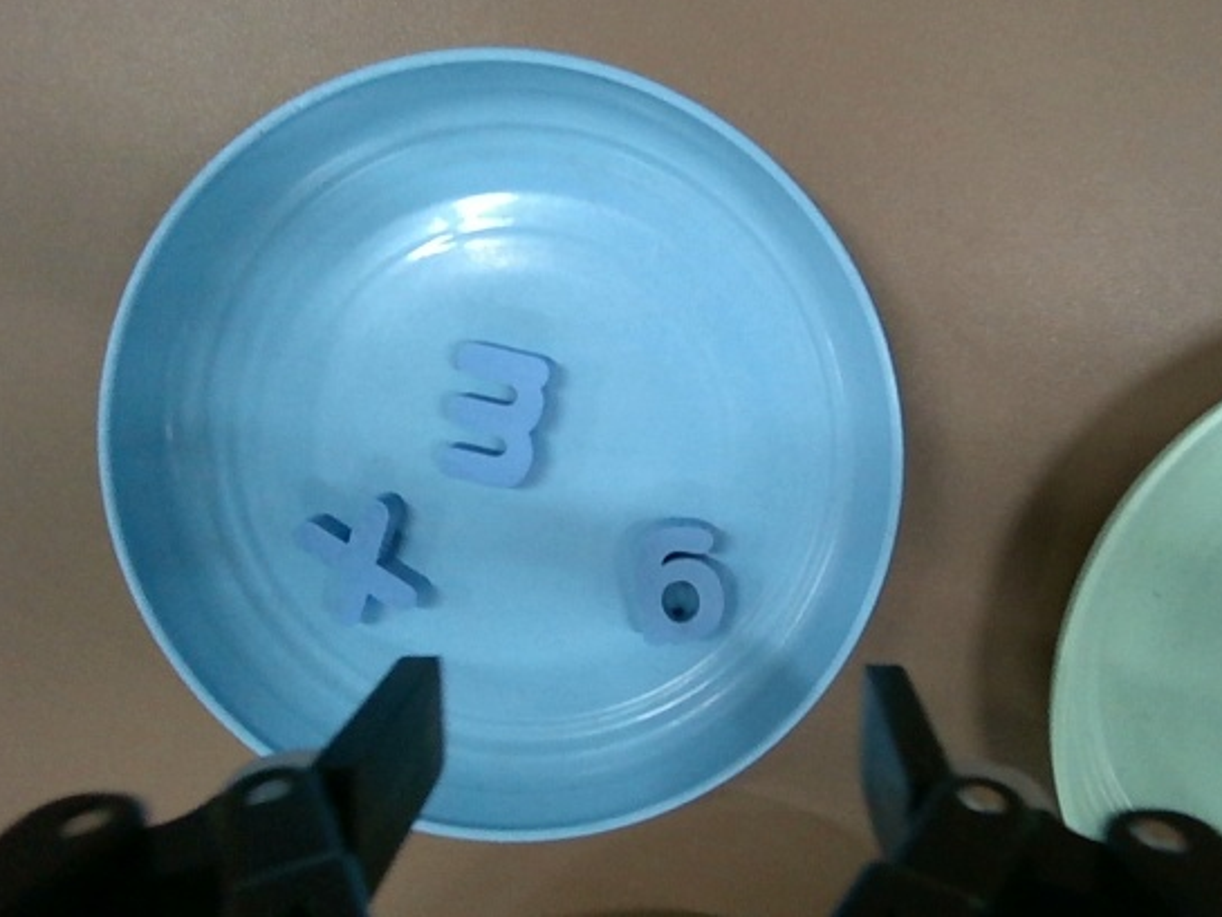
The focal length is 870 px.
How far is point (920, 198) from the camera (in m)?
0.23
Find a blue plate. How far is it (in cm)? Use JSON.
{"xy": [209, 245], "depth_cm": 20.7}
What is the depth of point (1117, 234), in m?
0.23
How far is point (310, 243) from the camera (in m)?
0.22
